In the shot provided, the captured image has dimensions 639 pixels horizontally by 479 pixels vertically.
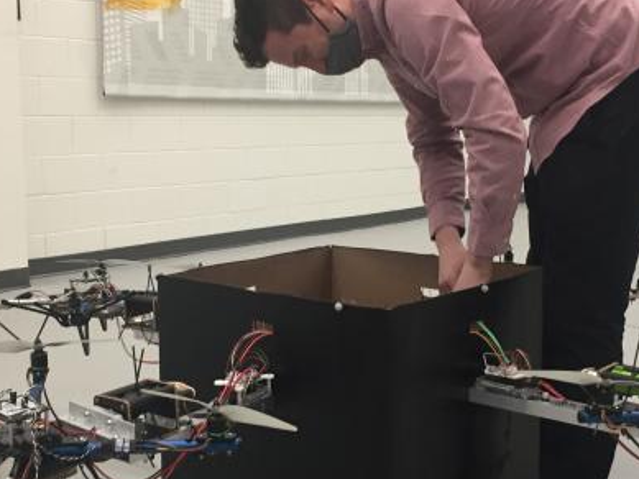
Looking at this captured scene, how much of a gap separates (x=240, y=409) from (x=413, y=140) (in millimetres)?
809

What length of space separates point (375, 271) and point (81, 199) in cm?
263

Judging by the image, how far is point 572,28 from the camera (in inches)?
59.7

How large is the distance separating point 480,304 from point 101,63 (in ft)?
10.3

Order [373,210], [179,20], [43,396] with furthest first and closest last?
[373,210], [179,20], [43,396]

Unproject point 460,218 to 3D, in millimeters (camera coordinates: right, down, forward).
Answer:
(256, -37, 1713)

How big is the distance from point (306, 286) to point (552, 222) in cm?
54

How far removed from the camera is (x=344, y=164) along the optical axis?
574cm

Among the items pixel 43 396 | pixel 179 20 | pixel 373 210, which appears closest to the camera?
pixel 43 396

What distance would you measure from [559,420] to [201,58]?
3.55 meters

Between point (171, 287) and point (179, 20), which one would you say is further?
point (179, 20)

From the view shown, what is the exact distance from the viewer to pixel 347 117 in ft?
18.8

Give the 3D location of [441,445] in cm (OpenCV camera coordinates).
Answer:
(19, 32, 144)

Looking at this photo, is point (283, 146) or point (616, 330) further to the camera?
point (283, 146)

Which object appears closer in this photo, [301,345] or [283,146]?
[301,345]

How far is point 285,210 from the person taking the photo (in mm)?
5306

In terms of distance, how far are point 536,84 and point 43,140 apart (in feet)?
9.61

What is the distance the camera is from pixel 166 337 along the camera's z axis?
5.21 ft

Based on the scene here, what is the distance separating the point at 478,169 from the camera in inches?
55.5

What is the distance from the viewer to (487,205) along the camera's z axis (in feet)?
4.66

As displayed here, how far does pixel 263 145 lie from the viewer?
5.12 m

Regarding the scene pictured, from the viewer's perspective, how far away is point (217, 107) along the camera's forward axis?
15.8ft

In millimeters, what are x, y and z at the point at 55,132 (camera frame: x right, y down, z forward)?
(-1128, -457, 4108)
